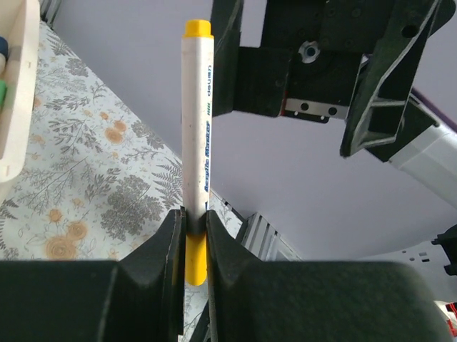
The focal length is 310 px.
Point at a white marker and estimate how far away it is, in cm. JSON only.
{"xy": [198, 40], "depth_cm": 11.4}
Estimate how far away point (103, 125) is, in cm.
63.7
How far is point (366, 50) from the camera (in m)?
0.196
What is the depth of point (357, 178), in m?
0.699
